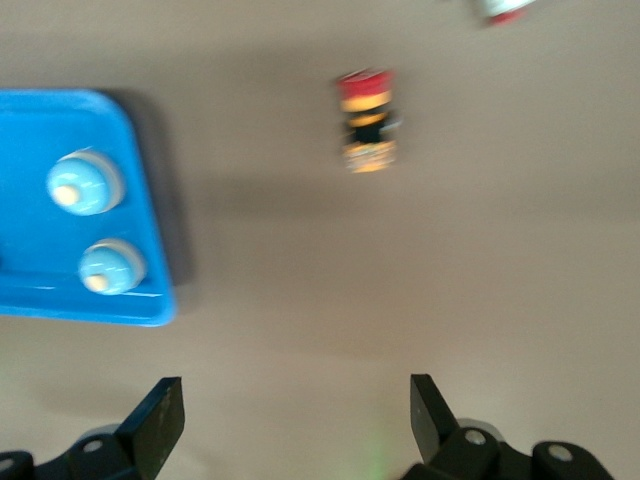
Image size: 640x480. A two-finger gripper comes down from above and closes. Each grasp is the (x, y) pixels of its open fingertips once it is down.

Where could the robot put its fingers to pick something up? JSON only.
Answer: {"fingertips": [[336, 123], [403, 115]]}

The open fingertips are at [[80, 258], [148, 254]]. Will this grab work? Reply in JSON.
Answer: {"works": true}

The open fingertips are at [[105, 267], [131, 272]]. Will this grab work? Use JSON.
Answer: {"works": false, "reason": "too_narrow"}

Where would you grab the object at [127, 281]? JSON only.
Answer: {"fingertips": [[86, 237], [144, 288]]}

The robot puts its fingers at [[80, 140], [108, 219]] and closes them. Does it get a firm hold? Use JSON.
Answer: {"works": true}

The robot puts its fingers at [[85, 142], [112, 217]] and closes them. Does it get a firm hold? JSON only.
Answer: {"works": true}

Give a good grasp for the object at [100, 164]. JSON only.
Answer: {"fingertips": [[65, 143], [119, 215]]}

